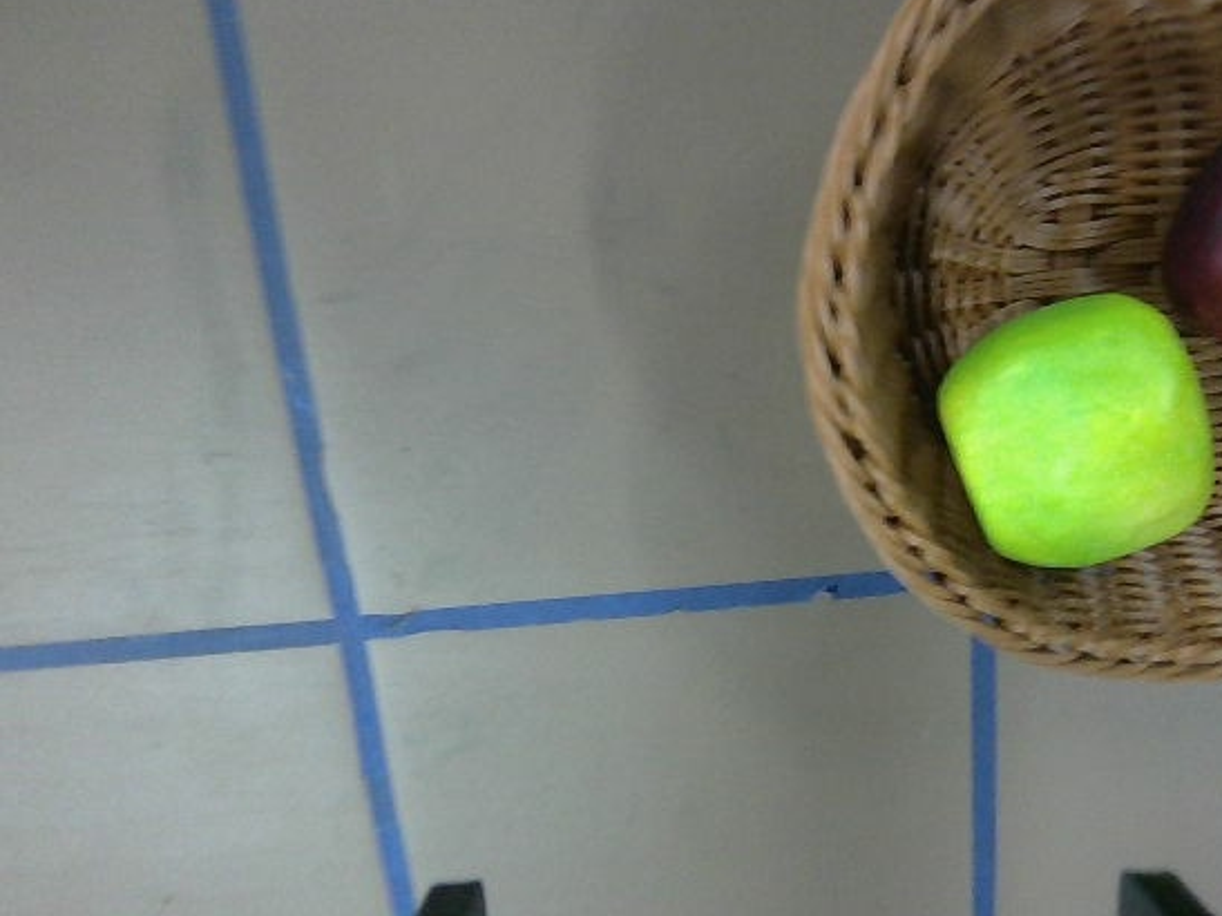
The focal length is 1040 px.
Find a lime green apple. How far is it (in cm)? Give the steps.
Pixel: (1075, 418)
Edges: (961, 475), (1201, 389)
Size in pixels = sqrt((1201 - 961)**2 + (475 - 389)**2) = 255 px
True size ~ 7.0 cm
Depth = focal length * true size / size in pixels = 1040 * 7.0 / 255 = 28.5 cm
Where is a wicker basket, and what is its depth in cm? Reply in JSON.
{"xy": [1024, 135], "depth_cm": 33.3}
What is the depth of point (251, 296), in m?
0.349
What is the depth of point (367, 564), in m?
0.378
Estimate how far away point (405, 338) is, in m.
0.355
